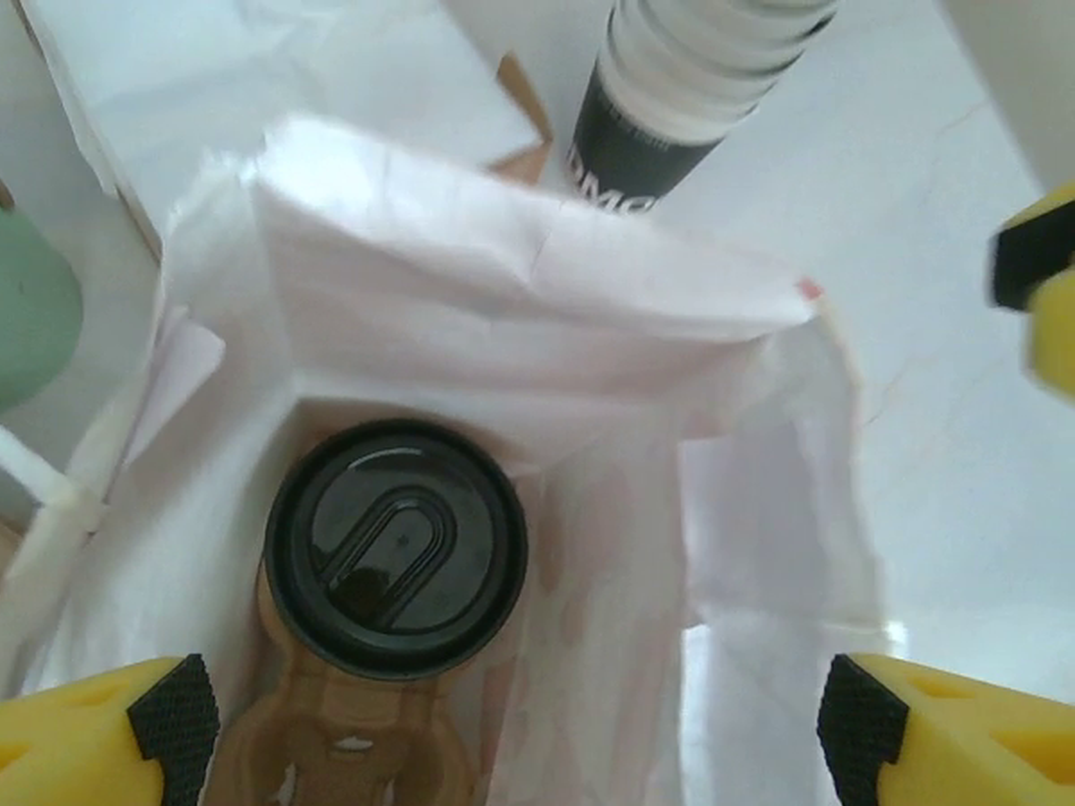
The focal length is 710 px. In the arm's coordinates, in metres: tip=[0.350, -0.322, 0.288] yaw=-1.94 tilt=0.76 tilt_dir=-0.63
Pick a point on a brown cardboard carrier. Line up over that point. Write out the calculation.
Brown cardboard carrier: at (350, 780)
Going straight down, the gripper lands at: (413, 656)
Offset right in the image: about -0.016 m
Offset up in the image: about -0.058 m
Image right, in the arm's axes = (cos(yaw), sin(yaw)) = (cos(-1.94), sin(-1.94)) = (-0.361, -0.933)
Image up, in the arm's axes = (-sin(yaw), cos(yaw)) = (0.933, -0.361)
Move = offset right * image right + offset up * image up = -0.016 * (-0.361, -0.933) + (-0.058) * (0.933, -0.361) = (-0.048, 0.036) m
Target = tip + move = (0.350, -0.322) + (-0.048, 0.036) = (0.302, -0.286) m
Length of the move = sqrt((-0.048)^2 + 0.036^2) = 0.060 m
Lined up already (within 0.02 m)? 0.060 >= 0.02, so no
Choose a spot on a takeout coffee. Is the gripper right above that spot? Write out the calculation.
Takeout coffee: at (393, 547)
Going straight down, the gripper lands at: (413, 656)
Offset right in the image: about -0.007 m
Offset up in the image: about 0.034 m
Image right, in the arm's axes = (cos(yaw), sin(yaw)) = (cos(-1.94), sin(-1.94)) = (-0.361, -0.933)
Image up, in the arm's axes = (-sin(yaw), cos(yaw)) = (0.933, -0.361)
Move = offset right * image right + offset up * image up = -0.007 * (-0.361, -0.933) + 0.034 * (0.933, -0.361) = (0.034, -0.006) m
Target = tip + move = (0.350, -0.322) + (0.034, -0.006) = (0.384, -0.328) m
Length of the move = sqrt(0.034^2 + (-0.006)^2) = 0.035 m
Lined up (within 0.02 m)? 0.035 >= 0.02, so no
